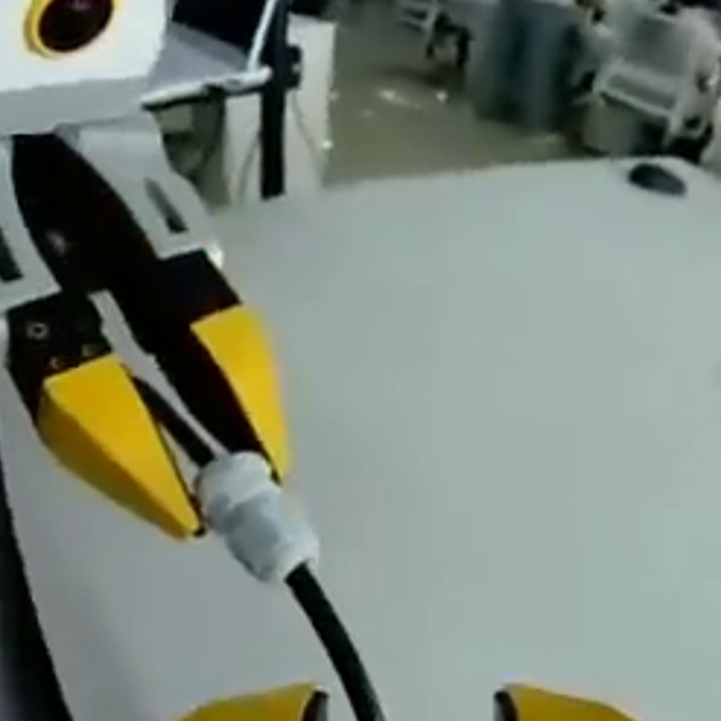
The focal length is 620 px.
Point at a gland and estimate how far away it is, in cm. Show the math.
Pixel: (255, 515)
Endpoints: (214, 463), (290, 574)
Size in pixels = √((290 − 214)² + (574 − 463)²) = 135 px
Real size ≈ 3.0 cm
Depth = focal length × real size / size in pixels = 620 × 3.0 / 135 = 13.8 cm
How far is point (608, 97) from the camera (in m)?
2.721
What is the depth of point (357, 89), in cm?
371.8
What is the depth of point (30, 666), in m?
0.260
